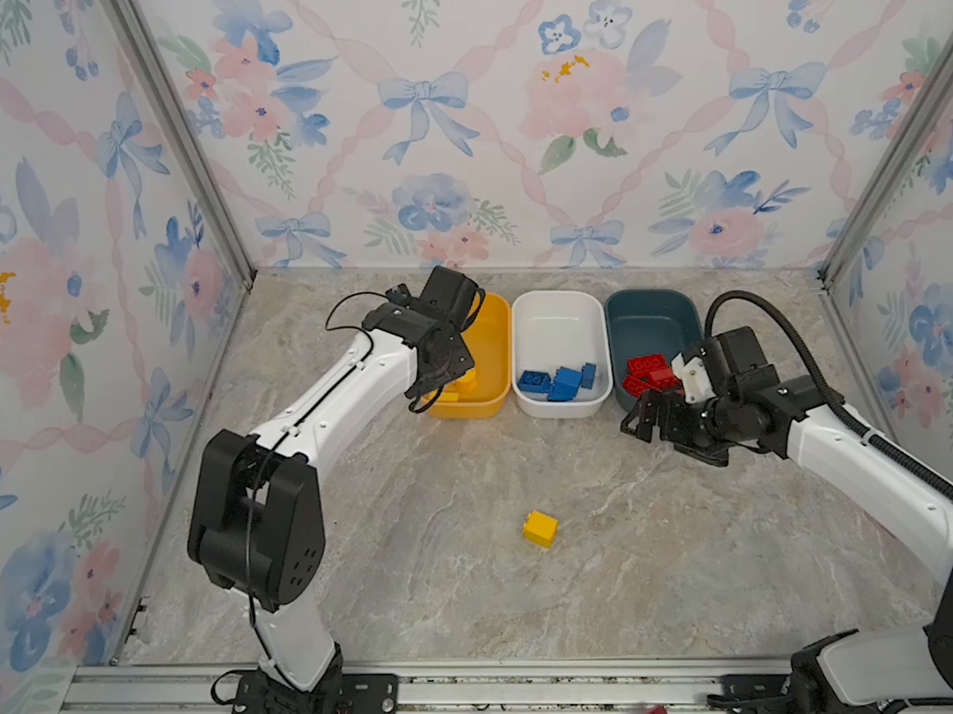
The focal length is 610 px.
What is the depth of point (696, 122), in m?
1.021
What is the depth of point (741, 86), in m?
0.970
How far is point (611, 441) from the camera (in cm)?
99.1
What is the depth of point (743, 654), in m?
0.799
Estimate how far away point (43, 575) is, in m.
0.721
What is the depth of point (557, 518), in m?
0.896
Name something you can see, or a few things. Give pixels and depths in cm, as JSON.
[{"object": "dark teal plastic bin", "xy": [641, 322], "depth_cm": 114.6}, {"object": "white plastic bin", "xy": [553, 329], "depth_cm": 113.1}, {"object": "blue lego brick", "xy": [565, 387], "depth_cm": 102.9}]
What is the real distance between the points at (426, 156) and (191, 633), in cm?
79.8
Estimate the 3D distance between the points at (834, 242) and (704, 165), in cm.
34.4
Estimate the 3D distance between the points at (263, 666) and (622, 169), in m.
0.907
